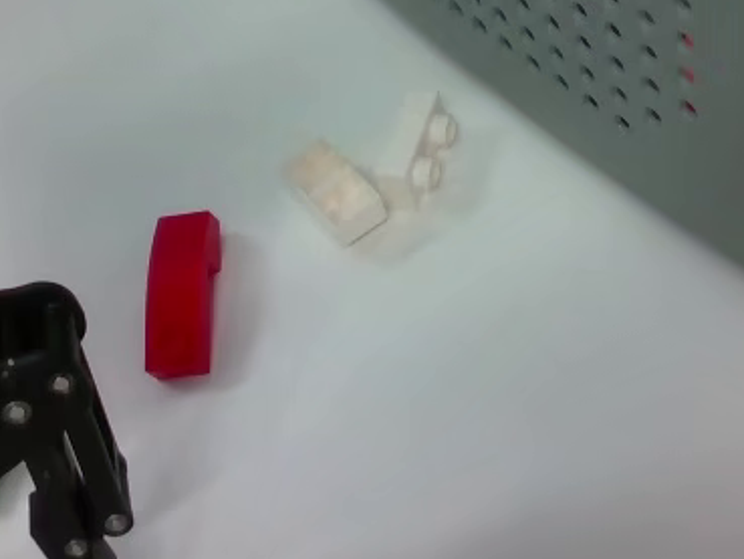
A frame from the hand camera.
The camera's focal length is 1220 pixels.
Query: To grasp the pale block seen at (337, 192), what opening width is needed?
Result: Around 17 mm, I'd say.
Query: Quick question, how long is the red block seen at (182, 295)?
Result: It comes to about 47 mm.
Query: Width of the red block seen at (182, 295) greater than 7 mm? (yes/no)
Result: yes
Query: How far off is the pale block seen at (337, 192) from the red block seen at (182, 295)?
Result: Roughly 52 mm.
